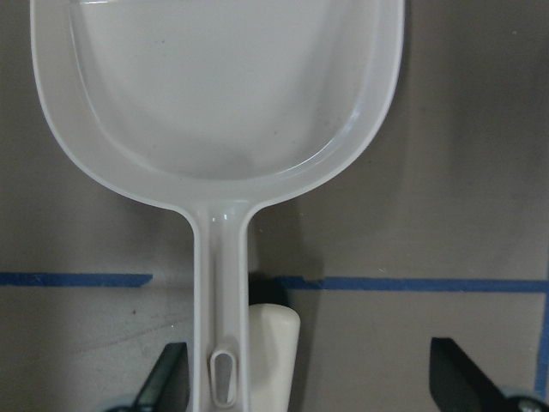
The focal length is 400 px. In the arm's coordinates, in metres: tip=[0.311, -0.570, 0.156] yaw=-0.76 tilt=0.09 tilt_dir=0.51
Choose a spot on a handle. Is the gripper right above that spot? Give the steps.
Handle: pixel (221, 347)
Where the gripper would land: (287, 276)
Offset right in the picture: about -0.042 m
Offset up in the picture: about -0.024 m
Picture right, in the arm's axes = (cos(yaw), sin(yaw)) = (cos(-0.76), sin(-0.76)) = (0.725, -0.689)
Picture up, in the arm's axes = (-sin(yaw), cos(yaw)) = (0.689, 0.725)
Move = offset right * picture right + offset up * picture up = -0.042 * (0.725, -0.689) + (-0.024) * (0.689, 0.725) = (-0.047, 0.012) m
Goal = tip + move = (0.311, -0.570) + (-0.047, 0.012) = (0.264, -0.558) m
Distance to move = sqrt((-0.047)^2 + 0.012^2) = 0.049 m
Lined up (within 0.02 m)? 0.049 >= 0.02, so no
